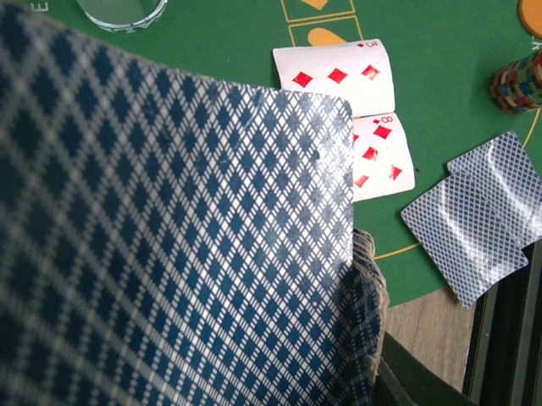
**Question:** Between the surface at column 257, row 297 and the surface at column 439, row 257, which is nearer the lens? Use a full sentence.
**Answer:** Of the surface at column 439, row 257 and the surface at column 257, row 297, the camera is closer to the surface at column 257, row 297.

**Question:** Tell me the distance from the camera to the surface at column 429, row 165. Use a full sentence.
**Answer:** The surface at column 429, row 165 sits 25.1 cm from the camera.

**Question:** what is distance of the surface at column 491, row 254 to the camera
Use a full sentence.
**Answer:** Relative to the camera, the surface at column 491, row 254 sits at a depth of 24.1 cm.

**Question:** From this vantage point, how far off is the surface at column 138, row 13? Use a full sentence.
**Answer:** The z-distance from the camera to the surface at column 138, row 13 is 23.3 cm.

